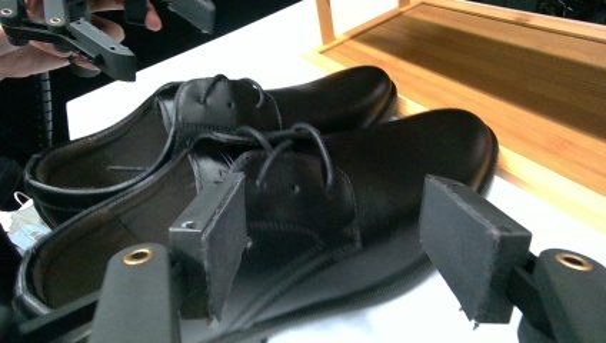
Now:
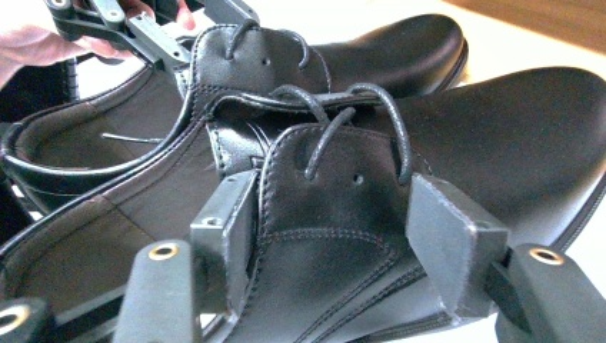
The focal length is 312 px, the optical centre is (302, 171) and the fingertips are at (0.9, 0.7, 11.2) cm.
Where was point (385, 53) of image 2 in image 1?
[327, 96]
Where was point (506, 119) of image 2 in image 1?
[410, 147]
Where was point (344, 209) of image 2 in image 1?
[285, 208]
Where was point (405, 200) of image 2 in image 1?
[330, 203]
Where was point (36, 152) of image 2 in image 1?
[51, 177]
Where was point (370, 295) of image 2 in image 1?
[304, 272]
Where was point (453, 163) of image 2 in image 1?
[367, 177]
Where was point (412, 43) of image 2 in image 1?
[349, 89]
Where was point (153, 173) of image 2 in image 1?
[146, 191]
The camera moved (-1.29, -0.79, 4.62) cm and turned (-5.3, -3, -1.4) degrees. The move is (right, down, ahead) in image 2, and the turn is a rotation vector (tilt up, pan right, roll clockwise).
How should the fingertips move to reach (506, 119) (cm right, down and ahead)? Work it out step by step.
In image 1: (410, 147)
Lens distortion: small
Without the rotation = (410, 147) rotated by (5.3, 3, 1.4) degrees = (431, 120)
Parallax in x = 431 - 506 = -75 px
Pixels from centre = 431 - 302 = 129 px
Depth = (focal length * move right - pixels from centre * move ahead) / parallax = (312 * (-1.29) - 129 * 4.62) / (-75) = (-402.48 - 595.98) / (-75) = -998.46 / (-75) = 13.3 cm
Right of the camera = (x - centre x) * depth / focal length = (506 - 302) * 13.3 / 312 = 8.7 cm
Down from the camera = (y - centre y) * depth / focal length = (119 - 171) * 13.3 / 312 = -2.2 cm
From the fingertips = (right, down, depth) - fingertips = (8.7, -2.2, 13.3) - (0.9, 0.7, 11.2) = (7.8, -2.9, 2.1) cm
If I closed now, would that point be between the fingertips? no
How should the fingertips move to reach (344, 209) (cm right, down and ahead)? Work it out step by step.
In image 1: (285, 208)
Lens distortion: small
Without the rotation = (285, 208) rotated by (5.3, 3, 1.4) degrees = (301, 179)
Parallax in x = 301 - 344 = -43 px
Pixels from centre = 301 - 302 = -1 px
Depth = (focal length * move right - pixels from centre * move ahead) / parallax = (312 * (-1.29) - (-1) * 4.62) / (-43) = (-402.48 - (-4.62)) / (-43) = -397.86 / (-43) = 9.3 cm
Right of the camera = (x - centre x) * depth / focal length = (344 - 302) * 9.3 / 312 = 1.3 cm
Down from the camera = (y - centre y) * depth / focal length = (209 - 171) * 9.3 / 312 = 1.1 cm
From the fingertips = (right, down, depth) - fingertips = (1.3, 1.1, 9.3) - (0.9, 0.7, 11.2) = (0.4, 0.4, -1.9) cm
If I closed now, would that point be between the fingertips? yes
